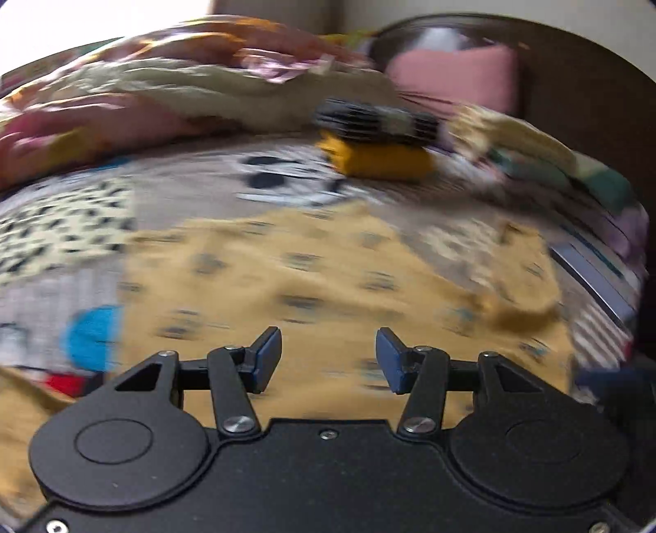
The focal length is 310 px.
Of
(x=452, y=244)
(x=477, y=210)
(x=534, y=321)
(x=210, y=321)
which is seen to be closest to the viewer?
(x=210, y=321)

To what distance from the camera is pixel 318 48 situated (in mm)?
801

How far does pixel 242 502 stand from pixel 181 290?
21.4cm

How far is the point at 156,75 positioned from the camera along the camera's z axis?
51.6 centimetres

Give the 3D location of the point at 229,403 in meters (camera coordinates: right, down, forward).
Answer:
(-0.024, 0.034, 0.066)

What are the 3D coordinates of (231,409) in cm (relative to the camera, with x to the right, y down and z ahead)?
(-2.3, 3.4, 6.3)

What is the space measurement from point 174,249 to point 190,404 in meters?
0.168

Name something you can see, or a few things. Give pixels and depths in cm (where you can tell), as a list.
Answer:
- patterned bed sheet (61, 221)
- headboard (574, 94)
- mustard garment (311, 279): 25.3 cm

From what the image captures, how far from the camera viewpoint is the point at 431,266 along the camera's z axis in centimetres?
29.3

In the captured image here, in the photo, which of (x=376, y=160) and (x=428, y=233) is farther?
(x=376, y=160)

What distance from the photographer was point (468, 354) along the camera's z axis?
0.201 m

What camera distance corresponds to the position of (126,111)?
48.2cm

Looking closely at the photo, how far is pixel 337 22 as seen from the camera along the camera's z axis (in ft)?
4.872

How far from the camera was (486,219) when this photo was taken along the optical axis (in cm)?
40.9

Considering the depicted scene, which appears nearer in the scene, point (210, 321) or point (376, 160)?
point (210, 321)

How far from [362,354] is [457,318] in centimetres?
9.0

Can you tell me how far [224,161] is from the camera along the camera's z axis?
49.0cm

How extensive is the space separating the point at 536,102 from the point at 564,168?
483 mm
